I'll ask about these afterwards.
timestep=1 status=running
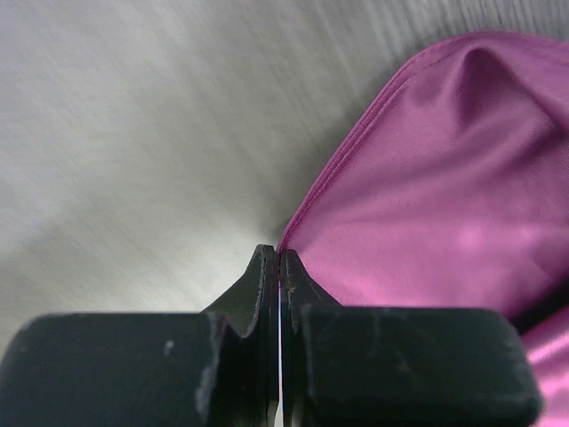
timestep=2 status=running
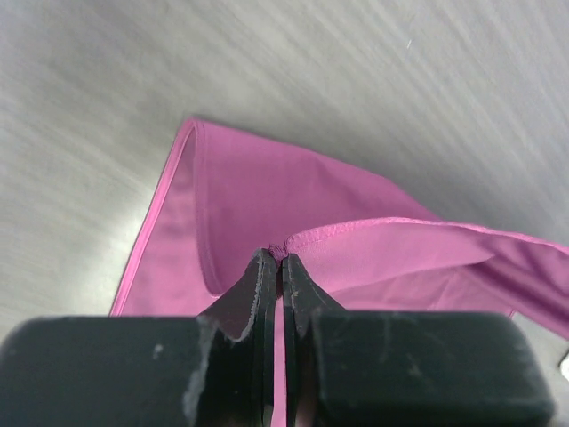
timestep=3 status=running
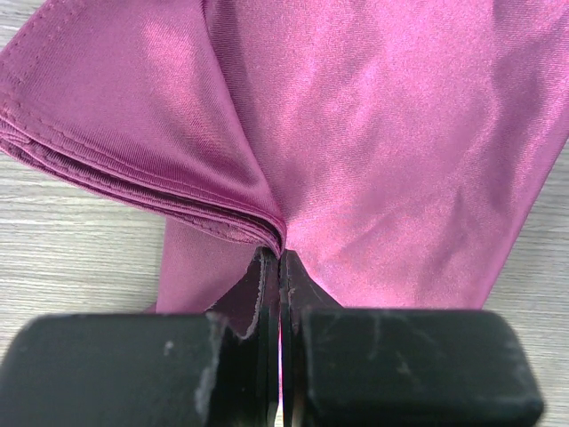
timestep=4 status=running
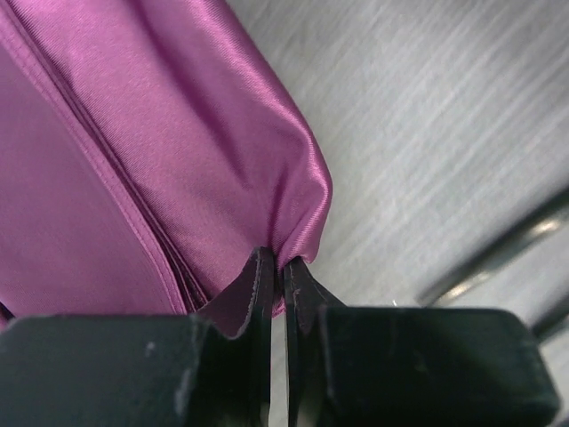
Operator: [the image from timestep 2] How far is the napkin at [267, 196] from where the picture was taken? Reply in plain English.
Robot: 264 mm from the camera.
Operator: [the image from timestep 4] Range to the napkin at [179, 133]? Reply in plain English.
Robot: 140 mm, roughly.
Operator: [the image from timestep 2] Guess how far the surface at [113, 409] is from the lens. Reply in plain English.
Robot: Its depth is about 29 mm.
